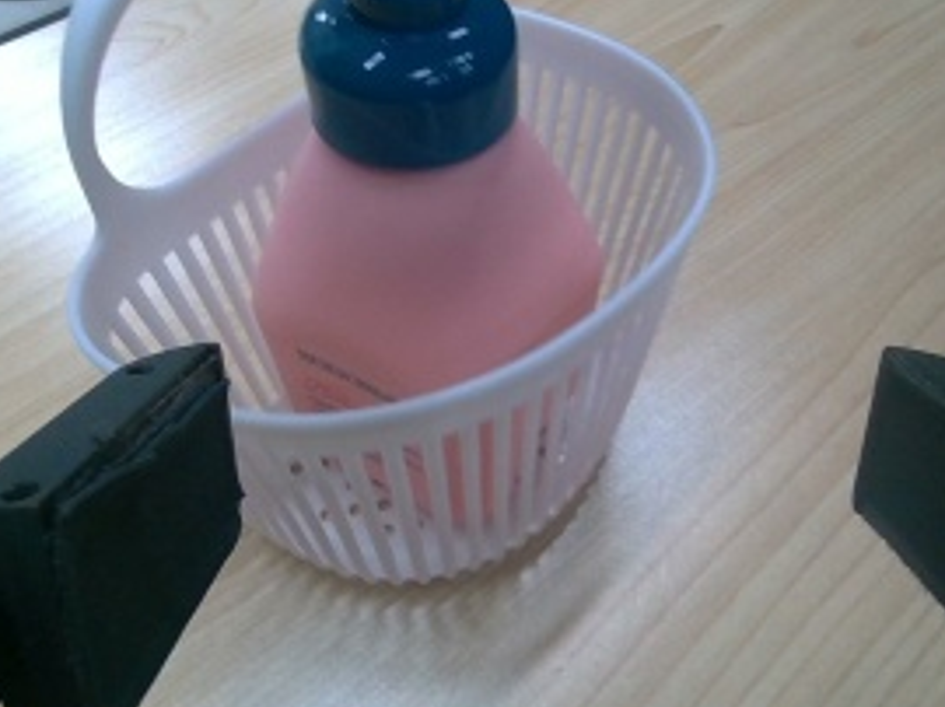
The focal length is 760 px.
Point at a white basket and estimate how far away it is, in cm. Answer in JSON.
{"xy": [169, 267], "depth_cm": 17.4}
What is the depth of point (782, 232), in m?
0.285
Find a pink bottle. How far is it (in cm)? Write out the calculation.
Pixel: (432, 267)
Opposite edges: (275, 228), (530, 131)
Apparent size = sqrt((530 - 275)**2 + (228 - 131)**2) = 273 px
Physical size ~ 5.6 cm
Distance = focal length * physical size / apparent size = 760 * 5.6 / 273 = 15.6 cm
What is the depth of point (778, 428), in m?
0.238
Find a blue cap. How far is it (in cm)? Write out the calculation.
Pixel: (404, 36)
Opposite edges: (306, 71), (516, 71)
Apparent size = 516 - 306 = 210 px
Physical size ~ 3.5 cm
Distance = focal length * physical size / apparent size = 760 * 3.5 / 210 = 12.7 cm
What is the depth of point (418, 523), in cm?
17.1
